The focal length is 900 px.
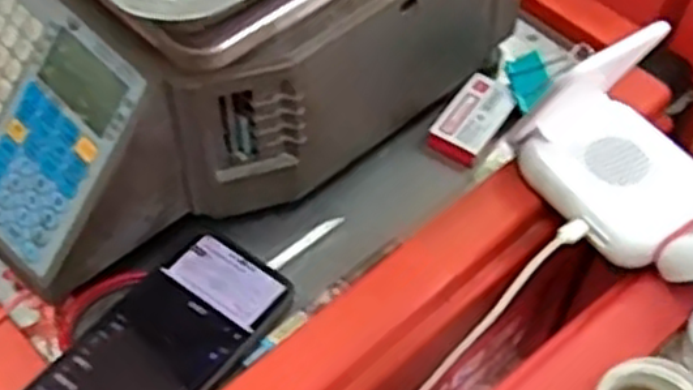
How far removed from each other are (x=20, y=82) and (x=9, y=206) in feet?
0.235

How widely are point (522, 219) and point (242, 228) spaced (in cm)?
18.2

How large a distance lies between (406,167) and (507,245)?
0.290 feet

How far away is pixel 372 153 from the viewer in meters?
0.621

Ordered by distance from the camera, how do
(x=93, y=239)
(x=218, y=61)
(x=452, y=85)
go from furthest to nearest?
(x=452, y=85)
(x=93, y=239)
(x=218, y=61)

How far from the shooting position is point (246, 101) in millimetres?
504

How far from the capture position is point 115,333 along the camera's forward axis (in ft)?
1.700

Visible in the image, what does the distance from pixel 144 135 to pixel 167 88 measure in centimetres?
3.3

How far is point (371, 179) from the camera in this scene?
2.029 feet

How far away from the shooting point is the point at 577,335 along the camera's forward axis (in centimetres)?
54.3

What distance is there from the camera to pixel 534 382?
0.523 m

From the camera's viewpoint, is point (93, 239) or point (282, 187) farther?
point (282, 187)

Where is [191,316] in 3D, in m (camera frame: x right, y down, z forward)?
(-0.090, 0.071, 0.521)

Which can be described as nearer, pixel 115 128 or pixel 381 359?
pixel 115 128

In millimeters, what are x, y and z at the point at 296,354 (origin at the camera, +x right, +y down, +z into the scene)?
(-29, 93, 526)

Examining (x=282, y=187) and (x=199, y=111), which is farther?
(x=282, y=187)

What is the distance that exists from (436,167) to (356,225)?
7.5 cm

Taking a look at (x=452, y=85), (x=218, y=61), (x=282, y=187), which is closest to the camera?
(x=218, y=61)

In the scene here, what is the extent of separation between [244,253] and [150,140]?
11.3 cm

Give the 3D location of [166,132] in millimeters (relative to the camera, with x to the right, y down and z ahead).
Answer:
(-98, -34, 490)

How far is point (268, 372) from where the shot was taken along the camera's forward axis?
51.6 centimetres

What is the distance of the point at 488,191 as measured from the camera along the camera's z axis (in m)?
0.591

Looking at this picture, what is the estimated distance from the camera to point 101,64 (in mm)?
485
